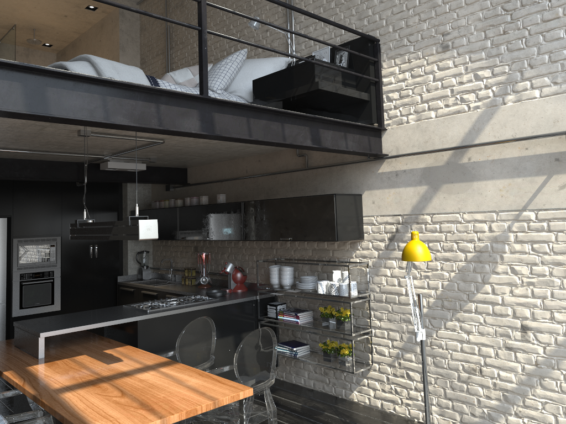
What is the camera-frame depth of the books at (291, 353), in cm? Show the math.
Edge pixels: (277, 352), (308, 354)
Actual size across the view ≈ 32.0 cm
Size in the image = √((308 - 277)² + (354 - 352)²) = 31 px
Focal length ≈ 490 px
Distance from the camera = focal length · actual size / size in the image = 490 · 32.0 / 31 = 505.8 cm
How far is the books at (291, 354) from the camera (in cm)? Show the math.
Edge pixels: (277, 352), (309, 354)
Actual size across the view ≈ 32.2 cm
Size in the image = √((309 - 277)² + (354 - 352)²) = 32 px
Distance from the camera = focal length · actual size / size in the image = 490 · 32.2 / 32 = 493.1 cm
